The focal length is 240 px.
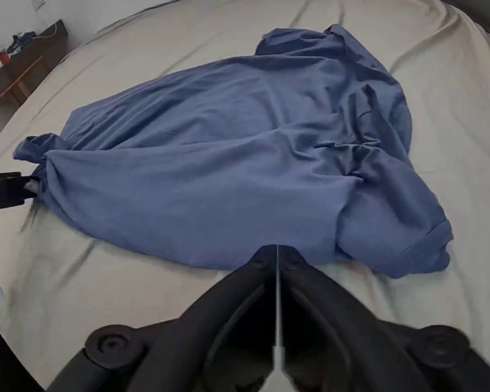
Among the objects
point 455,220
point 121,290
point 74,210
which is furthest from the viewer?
point 74,210

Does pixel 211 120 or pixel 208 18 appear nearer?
pixel 211 120

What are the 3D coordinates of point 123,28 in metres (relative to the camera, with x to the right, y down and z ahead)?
(-0.650, -0.787, 0.884)

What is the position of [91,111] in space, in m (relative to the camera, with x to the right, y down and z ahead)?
(-0.342, -0.164, 0.428)

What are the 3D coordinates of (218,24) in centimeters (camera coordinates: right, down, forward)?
(-9.1, -47.7, 54.3)

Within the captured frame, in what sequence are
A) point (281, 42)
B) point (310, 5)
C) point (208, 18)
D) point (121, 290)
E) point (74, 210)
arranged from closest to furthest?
point (121, 290), point (74, 210), point (281, 42), point (310, 5), point (208, 18)

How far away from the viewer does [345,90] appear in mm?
270

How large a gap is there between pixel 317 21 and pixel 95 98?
570 mm

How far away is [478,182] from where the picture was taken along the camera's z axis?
170 millimetres

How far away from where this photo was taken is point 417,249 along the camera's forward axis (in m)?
0.148

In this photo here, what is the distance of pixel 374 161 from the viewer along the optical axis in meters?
0.190

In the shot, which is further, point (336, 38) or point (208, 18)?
point (208, 18)

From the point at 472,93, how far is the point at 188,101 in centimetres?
45.5

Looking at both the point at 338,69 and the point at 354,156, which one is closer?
the point at 354,156

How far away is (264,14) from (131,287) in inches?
26.41

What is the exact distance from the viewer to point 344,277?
0.181 metres

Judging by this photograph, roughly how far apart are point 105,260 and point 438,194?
364 mm

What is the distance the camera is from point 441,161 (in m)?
0.196

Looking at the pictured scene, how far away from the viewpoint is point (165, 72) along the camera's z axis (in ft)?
1.438

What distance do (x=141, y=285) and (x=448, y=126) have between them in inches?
15.64

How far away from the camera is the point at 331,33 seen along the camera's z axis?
30.9 cm

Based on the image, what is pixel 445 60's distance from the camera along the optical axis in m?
0.265

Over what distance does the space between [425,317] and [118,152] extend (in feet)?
1.261
